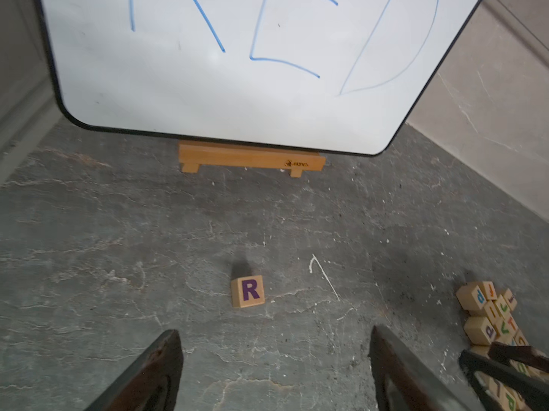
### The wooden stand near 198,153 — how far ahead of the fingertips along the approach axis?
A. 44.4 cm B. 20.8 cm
B

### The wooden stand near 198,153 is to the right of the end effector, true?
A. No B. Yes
A

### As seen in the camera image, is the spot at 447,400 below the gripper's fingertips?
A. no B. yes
B

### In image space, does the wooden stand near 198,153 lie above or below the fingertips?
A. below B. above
B

